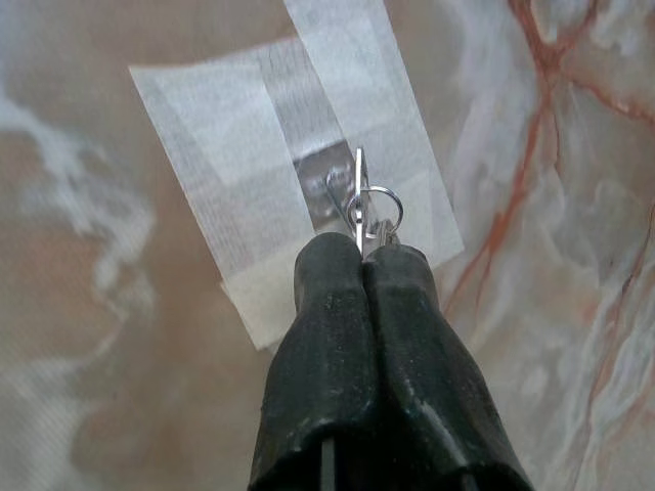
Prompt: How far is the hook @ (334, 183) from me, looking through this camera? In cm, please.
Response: 14.3 cm

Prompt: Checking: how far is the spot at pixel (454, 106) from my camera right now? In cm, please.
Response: 16.3 cm

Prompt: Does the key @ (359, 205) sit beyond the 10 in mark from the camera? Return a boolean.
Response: False

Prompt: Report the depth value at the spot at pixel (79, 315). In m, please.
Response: 0.114 m

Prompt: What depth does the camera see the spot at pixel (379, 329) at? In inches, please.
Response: 2.7 in

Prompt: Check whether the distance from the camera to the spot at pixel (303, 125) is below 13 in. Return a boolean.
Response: True

